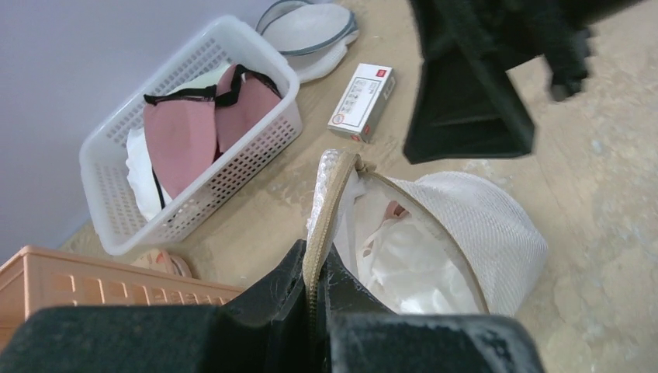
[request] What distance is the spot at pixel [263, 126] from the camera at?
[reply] 42.0 cm
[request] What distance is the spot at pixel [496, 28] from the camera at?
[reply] 13.9 cm
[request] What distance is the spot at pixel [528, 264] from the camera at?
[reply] 30.7 cm
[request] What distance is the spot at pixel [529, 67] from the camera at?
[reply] 43.2 cm
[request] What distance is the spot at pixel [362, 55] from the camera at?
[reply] 54.5 cm
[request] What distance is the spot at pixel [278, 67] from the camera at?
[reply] 45.7 cm
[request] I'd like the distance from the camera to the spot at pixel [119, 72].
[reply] 53.0 cm
